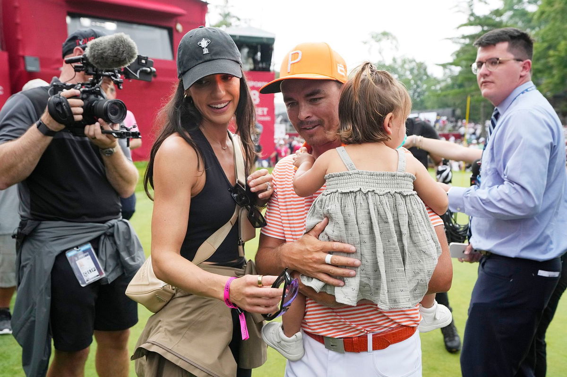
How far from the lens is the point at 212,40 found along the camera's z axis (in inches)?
71.1

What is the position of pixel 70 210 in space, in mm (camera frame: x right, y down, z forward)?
(-1255, 128, 2508)

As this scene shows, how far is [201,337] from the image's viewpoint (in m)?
1.74

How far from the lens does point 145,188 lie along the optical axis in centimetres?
205

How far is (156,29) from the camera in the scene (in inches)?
384

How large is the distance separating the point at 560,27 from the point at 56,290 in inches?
1330

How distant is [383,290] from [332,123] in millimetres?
894

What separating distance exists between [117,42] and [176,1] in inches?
325

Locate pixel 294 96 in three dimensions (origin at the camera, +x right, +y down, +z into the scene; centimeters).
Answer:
(5, -46, 210)

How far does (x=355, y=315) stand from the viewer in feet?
5.50

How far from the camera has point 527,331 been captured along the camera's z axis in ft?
8.01

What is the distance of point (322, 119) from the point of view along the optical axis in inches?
81.5

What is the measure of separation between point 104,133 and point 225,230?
103cm

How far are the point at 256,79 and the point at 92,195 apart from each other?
1220cm

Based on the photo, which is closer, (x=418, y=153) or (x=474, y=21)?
(x=418, y=153)

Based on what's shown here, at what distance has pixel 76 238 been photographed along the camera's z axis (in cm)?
251

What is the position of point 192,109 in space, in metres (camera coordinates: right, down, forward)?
(-0.41, -0.36, 1.92)

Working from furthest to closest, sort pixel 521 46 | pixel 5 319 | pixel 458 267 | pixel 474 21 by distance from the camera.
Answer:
pixel 474 21
pixel 458 267
pixel 5 319
pixel 521 46

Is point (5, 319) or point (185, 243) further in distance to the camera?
point (5, 319)

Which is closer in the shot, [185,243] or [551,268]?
[185,243]

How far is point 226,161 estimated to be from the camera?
6.50 ft

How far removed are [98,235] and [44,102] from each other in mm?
856

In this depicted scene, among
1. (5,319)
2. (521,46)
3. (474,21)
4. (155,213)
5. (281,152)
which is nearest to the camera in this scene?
(155,213)
